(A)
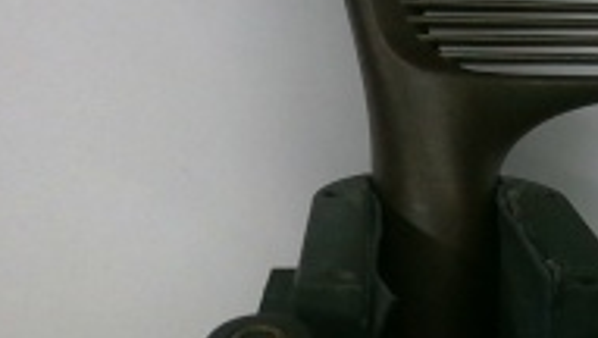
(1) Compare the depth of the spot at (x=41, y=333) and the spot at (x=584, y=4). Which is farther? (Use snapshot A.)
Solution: spot at (x=41, y=333)
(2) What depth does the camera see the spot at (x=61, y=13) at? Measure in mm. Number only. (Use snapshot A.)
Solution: 161
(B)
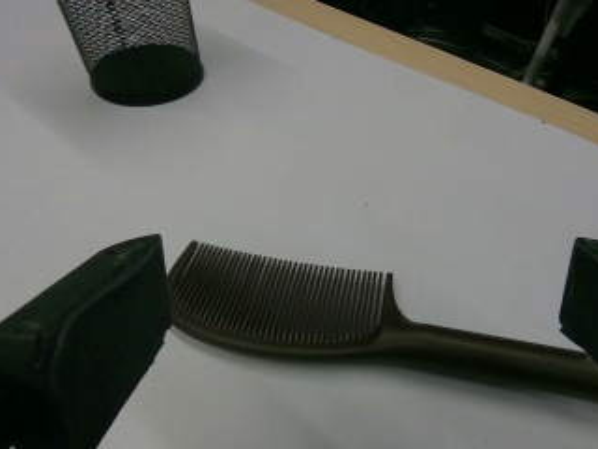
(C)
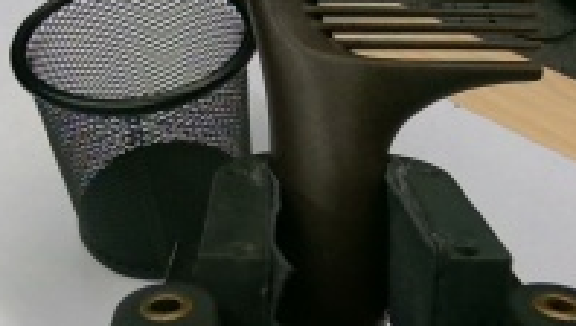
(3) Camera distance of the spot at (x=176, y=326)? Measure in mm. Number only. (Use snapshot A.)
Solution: 143
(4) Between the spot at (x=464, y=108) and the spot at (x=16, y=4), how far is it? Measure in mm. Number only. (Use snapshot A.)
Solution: 117
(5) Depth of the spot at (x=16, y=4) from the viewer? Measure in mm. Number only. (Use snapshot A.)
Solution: 163
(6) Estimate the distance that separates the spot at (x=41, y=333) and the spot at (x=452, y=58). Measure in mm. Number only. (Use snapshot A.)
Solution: 105
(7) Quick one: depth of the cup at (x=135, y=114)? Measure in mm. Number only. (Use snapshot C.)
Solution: 203
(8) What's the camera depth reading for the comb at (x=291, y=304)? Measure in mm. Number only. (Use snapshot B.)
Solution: 186
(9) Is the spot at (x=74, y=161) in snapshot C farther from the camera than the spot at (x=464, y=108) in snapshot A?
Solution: Yes.
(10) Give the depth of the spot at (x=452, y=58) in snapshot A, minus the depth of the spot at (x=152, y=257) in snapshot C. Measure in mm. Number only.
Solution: -173
